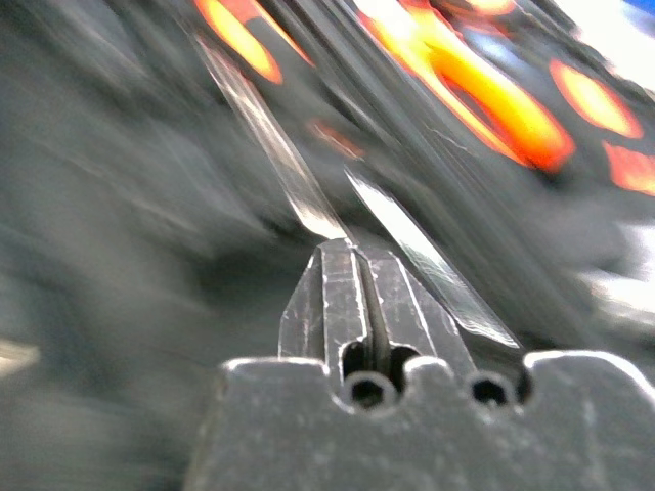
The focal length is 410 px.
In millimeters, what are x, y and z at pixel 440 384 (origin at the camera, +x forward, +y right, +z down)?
(66, 19, 23)

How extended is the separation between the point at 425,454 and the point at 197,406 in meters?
0.09

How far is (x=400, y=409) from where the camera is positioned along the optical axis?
6.2 centimetres

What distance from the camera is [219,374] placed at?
0.224 ft

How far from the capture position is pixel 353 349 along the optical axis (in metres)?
0.07

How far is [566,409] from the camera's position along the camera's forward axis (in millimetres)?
60

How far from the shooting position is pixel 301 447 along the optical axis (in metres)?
0.06

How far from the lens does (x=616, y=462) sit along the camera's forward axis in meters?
0.05

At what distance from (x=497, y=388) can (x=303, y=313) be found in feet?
0.12

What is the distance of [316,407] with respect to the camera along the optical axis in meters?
0.06

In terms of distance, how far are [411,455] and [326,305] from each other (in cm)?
3.1

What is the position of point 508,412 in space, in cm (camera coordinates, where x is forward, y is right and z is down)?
(6.1, 2.8, 2.5)

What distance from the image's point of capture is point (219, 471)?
0.05 metres

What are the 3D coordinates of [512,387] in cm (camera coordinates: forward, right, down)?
(6.7, 3.2, 2.4)

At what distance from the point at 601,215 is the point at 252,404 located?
185 mm

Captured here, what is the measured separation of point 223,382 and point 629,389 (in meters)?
0.06

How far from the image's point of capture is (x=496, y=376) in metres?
0.07
